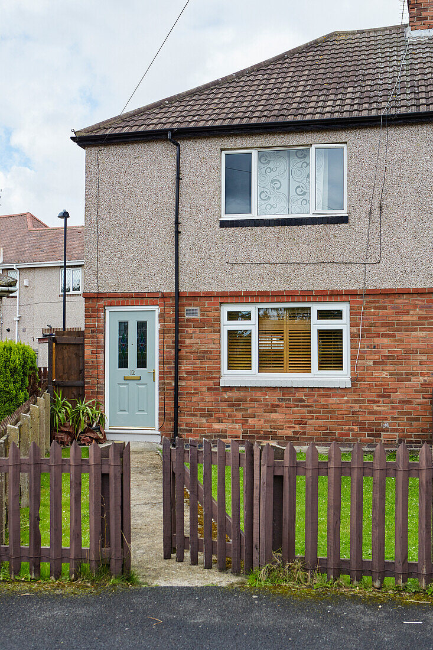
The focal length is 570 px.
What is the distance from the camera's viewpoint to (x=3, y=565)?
4270mm

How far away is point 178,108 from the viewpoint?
10820mm

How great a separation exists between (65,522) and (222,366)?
15.0 ft

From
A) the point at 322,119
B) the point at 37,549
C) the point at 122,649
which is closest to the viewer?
the point at 122,649

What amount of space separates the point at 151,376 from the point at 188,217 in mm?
2910

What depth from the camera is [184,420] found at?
10016 mm

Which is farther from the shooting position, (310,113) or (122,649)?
(310,113)

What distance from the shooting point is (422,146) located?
9469 mm

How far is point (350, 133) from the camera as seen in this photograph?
9.71 meters

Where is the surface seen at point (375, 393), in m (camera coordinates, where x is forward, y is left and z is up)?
(9.48, -2.65, -1.15)

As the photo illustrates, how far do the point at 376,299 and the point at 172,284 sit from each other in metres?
3.54

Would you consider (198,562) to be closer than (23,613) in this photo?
No

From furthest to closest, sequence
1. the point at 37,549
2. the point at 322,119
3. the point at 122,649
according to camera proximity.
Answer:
1. the point at 322,119
2. the point at 37,549
3. the point at 122,649

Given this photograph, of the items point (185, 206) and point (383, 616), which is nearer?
point (383, 616)

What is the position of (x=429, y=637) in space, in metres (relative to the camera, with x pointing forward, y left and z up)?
(3.36, -1.26, -1.85)

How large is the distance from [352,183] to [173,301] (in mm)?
3682

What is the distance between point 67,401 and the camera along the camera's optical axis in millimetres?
10273

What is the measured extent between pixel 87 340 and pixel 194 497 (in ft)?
21.0

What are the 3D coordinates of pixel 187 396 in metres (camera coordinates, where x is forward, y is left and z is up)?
(10.02, 0.51, -1.27)

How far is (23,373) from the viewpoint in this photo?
816cm

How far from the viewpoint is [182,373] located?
10.0 m

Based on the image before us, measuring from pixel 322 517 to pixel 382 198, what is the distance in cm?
573

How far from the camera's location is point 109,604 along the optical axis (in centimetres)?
377
